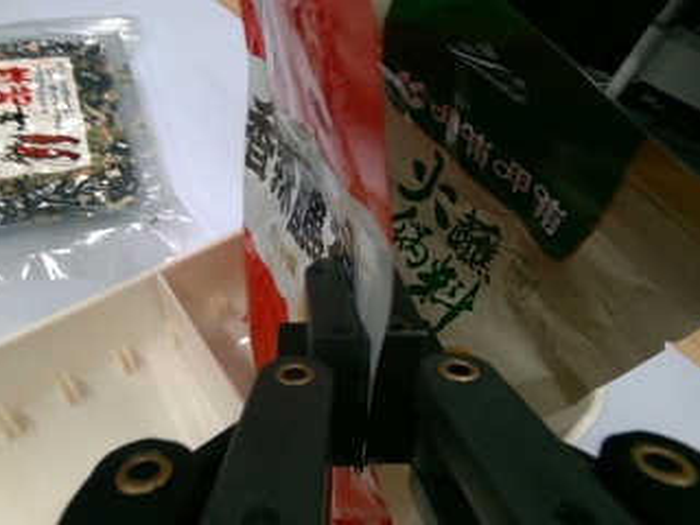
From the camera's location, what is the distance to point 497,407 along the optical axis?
6.5cm

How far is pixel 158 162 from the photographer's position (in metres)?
0.29

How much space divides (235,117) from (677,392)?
319 millimetres

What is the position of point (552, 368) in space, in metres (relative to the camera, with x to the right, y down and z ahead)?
(0.055, 0.029, 0.137)

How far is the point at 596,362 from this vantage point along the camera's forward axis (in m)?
0.12

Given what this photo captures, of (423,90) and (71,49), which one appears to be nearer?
(423,90)

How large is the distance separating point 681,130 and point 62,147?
78.85 inches

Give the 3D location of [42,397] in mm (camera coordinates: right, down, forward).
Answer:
(-128, 56, 186)

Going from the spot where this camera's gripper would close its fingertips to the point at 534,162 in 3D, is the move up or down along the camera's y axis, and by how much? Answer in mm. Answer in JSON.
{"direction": "up", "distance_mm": 29}

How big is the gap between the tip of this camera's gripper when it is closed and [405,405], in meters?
0.04

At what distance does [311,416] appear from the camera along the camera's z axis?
61 mm

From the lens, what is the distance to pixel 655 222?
0.09 metres

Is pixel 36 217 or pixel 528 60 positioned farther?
pixel 36 217

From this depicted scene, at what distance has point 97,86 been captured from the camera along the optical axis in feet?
1.02

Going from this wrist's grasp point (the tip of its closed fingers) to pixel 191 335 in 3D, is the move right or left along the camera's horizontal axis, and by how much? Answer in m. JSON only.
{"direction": "left", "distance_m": 0.059}

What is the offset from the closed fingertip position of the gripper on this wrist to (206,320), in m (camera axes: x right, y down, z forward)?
(-0.069, 0.022, 0.115)

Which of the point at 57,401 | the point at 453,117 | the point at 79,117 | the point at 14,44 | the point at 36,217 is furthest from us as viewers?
the point at 14,44

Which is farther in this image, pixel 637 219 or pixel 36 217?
pixel 36 217

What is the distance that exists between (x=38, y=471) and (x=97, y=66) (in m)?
0.27

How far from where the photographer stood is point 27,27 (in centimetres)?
34.4

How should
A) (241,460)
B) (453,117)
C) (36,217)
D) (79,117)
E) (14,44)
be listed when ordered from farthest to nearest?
1. (14,44)
2. (79,117)
3. (36,217)
4. (453,117)
5. (241,460)

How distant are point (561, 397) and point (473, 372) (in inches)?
3.20

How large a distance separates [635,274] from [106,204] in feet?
0.81

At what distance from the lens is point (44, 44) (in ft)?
1.07

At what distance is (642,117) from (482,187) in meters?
1.95

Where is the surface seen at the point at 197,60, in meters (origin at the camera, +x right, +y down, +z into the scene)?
(-0.123, -0.163, 0.372)

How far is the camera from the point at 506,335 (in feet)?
0.47
